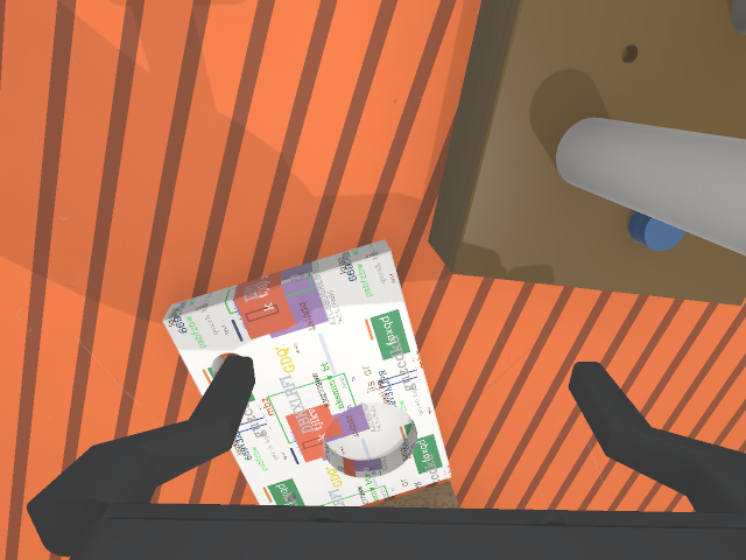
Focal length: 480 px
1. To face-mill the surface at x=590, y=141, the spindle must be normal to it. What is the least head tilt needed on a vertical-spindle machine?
90 deg
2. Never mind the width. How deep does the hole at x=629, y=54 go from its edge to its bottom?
0.4 cm
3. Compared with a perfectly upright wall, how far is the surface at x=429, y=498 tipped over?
0 deg
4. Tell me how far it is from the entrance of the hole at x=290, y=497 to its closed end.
0.3 cm
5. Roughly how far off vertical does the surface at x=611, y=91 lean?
90 deg
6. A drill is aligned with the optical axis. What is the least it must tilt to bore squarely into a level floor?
25 deg
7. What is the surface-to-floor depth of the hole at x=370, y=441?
0.9 cm
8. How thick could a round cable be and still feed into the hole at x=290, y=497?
0.5 cm
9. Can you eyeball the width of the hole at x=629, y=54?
0.4 cm
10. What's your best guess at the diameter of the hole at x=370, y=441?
3.7 cm
